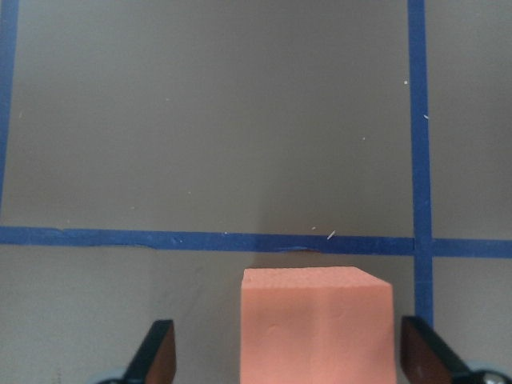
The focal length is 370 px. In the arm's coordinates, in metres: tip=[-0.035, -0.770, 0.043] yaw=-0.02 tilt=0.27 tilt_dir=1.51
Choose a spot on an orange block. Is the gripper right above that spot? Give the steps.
Orange block: pixel (317, 324)
Spot straight below the gripper: (285, 327)
Gap right in the image ≈ 0.010 m
Gap up in the image ≈ 0.006 m
Image right, in the arm's axes = (cos(yaw), sin(yaw)) = (cos(-0.02), sin(-0.02)) = (1.000, -0.020)
Image up, in the arm's axes = (-sin(yaw), cos(yaw)) = (0.020, 1.000)
Move = gap right * image right + gap up * image up = 0.010 * (1.000, -0.020) + 0.006 * (0.020, 1.000) = (0.010, 0.006) m
New position = tip + move = (-0.035, -0.770) + (0.010, 0.006) = (-0.025, -0.764) m
Distance to move = sqrt(0.010^2 + 0.006^2) = 0.012 m
Lined up (within 0.02 m)? 0.012 < 0.02, so yes
